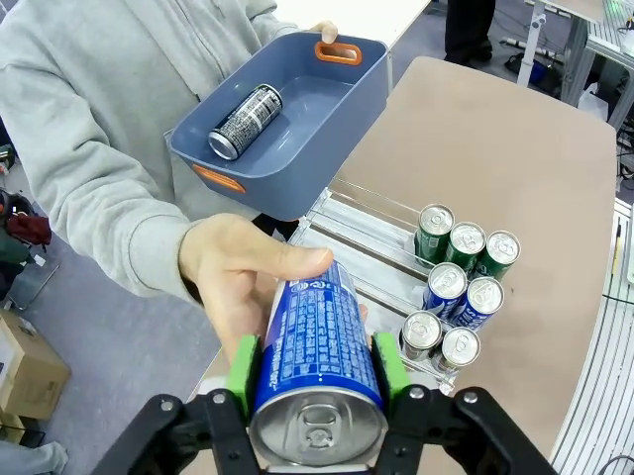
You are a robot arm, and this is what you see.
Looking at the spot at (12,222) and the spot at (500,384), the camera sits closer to the spot at (500,384).
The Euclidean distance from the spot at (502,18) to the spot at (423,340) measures 128.9in.
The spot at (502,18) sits 95.9in from the camera.
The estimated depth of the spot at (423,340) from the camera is 17.3in.
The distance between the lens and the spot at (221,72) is 20.2in.
